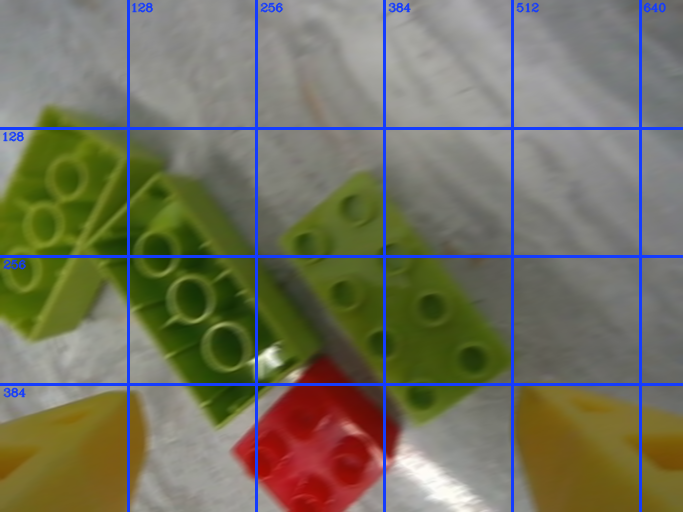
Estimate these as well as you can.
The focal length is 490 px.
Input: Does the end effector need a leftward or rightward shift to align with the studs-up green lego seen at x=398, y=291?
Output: right
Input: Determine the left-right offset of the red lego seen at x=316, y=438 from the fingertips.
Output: 0.003 meters left
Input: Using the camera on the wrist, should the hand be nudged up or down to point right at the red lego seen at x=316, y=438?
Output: down
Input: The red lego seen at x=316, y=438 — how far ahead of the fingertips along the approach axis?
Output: 0.022 meters
